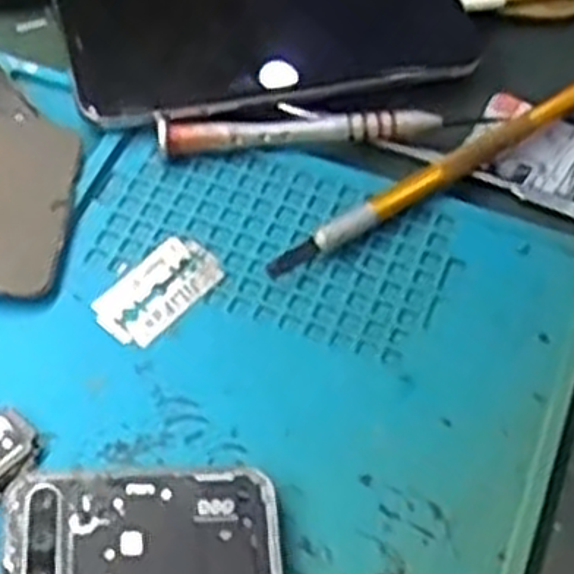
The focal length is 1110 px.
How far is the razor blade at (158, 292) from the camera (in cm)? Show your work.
Edge pixels: (109, 335), (205, 248)
Physical size ≈ 3.9 cm
Size in pixels = √((205 - 109)² + (335 - 248)²) = 130 px
Depth = focal length × physical size / size in pixels = 1110 × 3.9 / 130 = 33.3 cm
